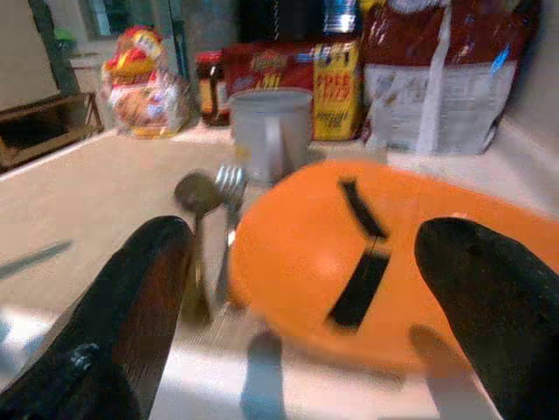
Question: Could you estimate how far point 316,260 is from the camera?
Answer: roughly 22.4 cm

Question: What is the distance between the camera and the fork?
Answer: roughly 33.1 cm

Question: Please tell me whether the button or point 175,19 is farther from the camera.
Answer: no button visible

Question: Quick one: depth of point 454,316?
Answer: roughly 8.6 cm

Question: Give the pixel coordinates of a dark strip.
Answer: 359,291

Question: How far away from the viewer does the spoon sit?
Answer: roughly 30.5 cm

